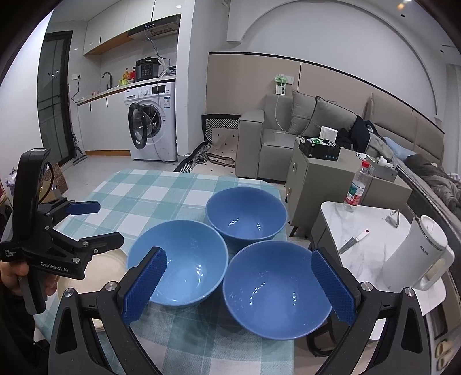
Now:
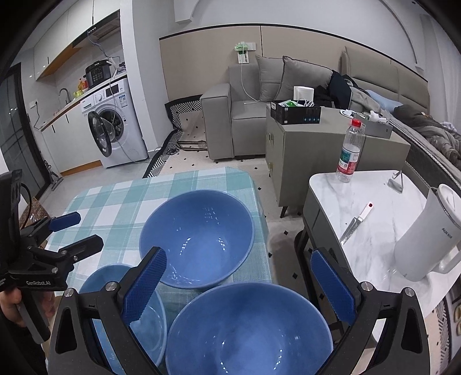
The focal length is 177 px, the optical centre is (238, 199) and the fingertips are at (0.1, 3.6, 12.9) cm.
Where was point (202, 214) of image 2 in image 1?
[240, 207]
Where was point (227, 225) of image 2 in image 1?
[261, 217]
